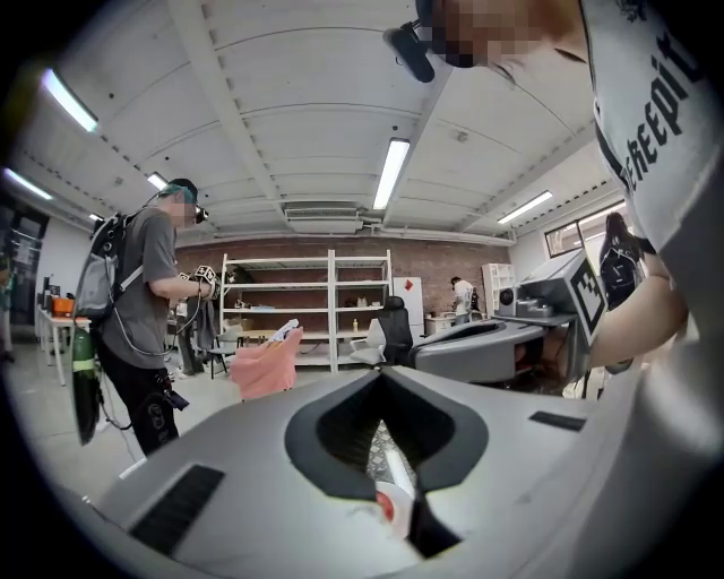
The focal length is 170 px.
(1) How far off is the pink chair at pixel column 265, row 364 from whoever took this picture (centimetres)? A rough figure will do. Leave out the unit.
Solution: 120
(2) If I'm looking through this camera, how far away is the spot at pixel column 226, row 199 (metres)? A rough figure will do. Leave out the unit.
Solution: 2.12
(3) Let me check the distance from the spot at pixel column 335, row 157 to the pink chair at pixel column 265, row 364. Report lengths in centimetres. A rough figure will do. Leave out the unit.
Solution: 225
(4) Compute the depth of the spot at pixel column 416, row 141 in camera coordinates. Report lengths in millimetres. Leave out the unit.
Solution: 1326
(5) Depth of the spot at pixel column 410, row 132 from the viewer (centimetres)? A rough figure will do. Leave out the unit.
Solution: 134
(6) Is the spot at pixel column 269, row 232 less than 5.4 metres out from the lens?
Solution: yes
